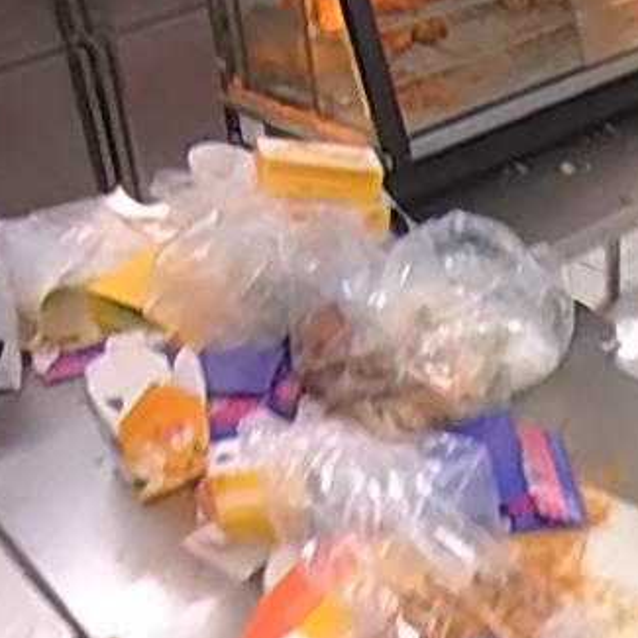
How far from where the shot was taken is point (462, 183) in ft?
6.555

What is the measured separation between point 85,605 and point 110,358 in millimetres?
282

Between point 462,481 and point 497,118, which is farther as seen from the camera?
point 497,118

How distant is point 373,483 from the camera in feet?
3.524

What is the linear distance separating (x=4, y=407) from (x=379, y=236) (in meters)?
0.573

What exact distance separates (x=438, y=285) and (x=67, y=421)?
539 millimetres

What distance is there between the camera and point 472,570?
1.132 meters

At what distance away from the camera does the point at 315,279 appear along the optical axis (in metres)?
1.474

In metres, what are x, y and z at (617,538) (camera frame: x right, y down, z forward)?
(0.298, 0.219, 1.191)

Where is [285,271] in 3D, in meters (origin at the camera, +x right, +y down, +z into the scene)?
(-0.045, -0.063, 1.610)

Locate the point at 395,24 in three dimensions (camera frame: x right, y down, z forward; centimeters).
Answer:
(13.2, -50.9, 205.8)

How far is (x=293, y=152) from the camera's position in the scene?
1.782 metres

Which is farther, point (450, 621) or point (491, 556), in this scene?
point (491, 556)

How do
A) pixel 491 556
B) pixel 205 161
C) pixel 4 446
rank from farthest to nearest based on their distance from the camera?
1. pixel 205 161
2. pixel 4 446
3. pixel 491 556

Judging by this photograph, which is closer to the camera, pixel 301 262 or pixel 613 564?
pixel 613 564

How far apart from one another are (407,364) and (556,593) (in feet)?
1.245

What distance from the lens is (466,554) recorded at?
1.122 metres

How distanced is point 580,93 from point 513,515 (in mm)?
1132

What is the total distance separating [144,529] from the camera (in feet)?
4.595

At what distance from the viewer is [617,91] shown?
7.116 feet

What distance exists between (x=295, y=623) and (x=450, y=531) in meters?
0.171

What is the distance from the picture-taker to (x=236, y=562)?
125.7 cm

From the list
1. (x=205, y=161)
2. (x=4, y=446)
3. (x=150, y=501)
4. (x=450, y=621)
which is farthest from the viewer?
(x=205, y=161)
